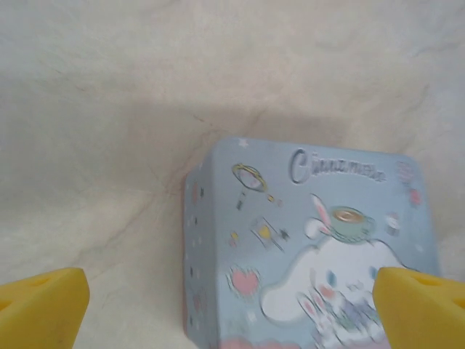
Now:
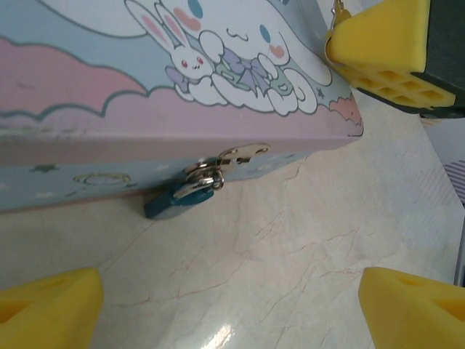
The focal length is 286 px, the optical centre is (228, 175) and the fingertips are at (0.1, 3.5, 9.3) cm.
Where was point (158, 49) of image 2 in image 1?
[310, 321]
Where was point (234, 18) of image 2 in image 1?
[353, 271]
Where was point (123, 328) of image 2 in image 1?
out of view
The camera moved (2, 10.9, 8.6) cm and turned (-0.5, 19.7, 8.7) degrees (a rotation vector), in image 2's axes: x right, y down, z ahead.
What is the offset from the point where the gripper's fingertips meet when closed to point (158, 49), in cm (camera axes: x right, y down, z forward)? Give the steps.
In image 1: (310, 321)
Lens distortion: small
Without the rotation = (310, 321) rotated by (0.5, -19.7, -8.7) degrees = (229, 305)
Shift in y = 305 - 49 = 256 px
Pixels from centre = 305 - 175 = 130 px
Depth = (focal length * move down - pixels from centre * move ahead) / shift = (286 * 10.9 - 130 * 8.6) / 256 = (3117.4 - 1118) / 256 = 1999.4 / 256 = 7.8 cm
Right of the camera = (x - centre x) * depth / focal length = (158 - 228) * 7.8 / 286 = -1.9 cm
Down from the camera = (y - centre y) * depth / focal length = (49 - 175) * 7.8 / 286 = -3.4 cm
From the fingertips = (right, down, depth) - fingertips = (-1.9, -3.4, 7.8) - (0.1, 3.5, 9.3) = (-2.0, -6.9, -1.5) cm
Between the fingers? no
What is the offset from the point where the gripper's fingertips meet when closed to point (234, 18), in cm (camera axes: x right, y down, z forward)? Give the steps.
In image 1: (353, 271)
Lens distortion: small
Without the rotation = (353, 271) rotated by (0.5, -19.7, -8.7) degrees = (259, 249)
Shift in y = 249 - 18 = 231 px
Pixels from centre = 249 - 175 = 74 px
Depth = (focal length * move down - pixels from centre * move ahead) / shift = (286 * 10.9 - 74 * 8.6) / 231 = (3117.4 - 636.4) / 231 = 2481 / 231 = 10.7 cm
Right of the camera = (x - centre x) * depth / focal length = (234 - 228) * 10.7 / 286 = 0.2 cm
Down from the camera = (y - centre y) * depth / focal length = (18 - 175) * 10.7 / 286 = -5.9 cm
From the fingertips = (right, down, depth) - fingertips = (0.2, -5.9, 10.7) - (0.1, 3.5, 9.3) = (0.1, -9.4, 1.4) cm
Between the fingers? no
